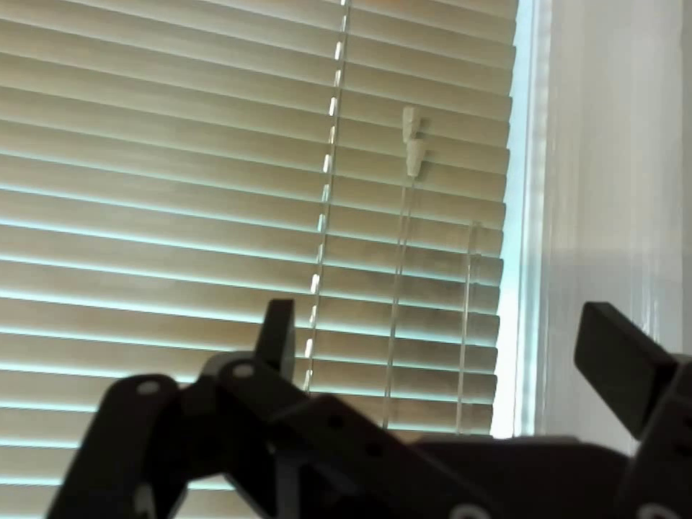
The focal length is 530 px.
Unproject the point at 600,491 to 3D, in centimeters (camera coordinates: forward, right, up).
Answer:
(8.4, 4.0, -3.7)

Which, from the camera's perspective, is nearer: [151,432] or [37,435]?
[151,432]

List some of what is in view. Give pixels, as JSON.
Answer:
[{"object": "clear wand", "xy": [466, 324]}]

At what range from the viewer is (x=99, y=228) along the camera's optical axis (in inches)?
11.55

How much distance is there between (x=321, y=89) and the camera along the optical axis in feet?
1.104

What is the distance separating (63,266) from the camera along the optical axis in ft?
0.941

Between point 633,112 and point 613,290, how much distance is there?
0.126 metres

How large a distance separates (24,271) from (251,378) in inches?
9.04

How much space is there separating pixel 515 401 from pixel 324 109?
22.4cm

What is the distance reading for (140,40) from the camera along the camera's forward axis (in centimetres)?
30.9

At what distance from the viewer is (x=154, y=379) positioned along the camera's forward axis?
10.7 centimetres

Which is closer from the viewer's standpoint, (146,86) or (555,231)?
(146,86)

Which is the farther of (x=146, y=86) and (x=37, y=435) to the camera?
(x=146, y=86)

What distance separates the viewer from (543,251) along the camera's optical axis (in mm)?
356

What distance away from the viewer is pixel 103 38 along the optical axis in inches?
11.96

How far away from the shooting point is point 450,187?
35.2 cm

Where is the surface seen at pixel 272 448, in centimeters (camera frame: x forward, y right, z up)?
(9.6, -1.3, -3.5)

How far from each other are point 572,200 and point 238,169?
0.221 metres
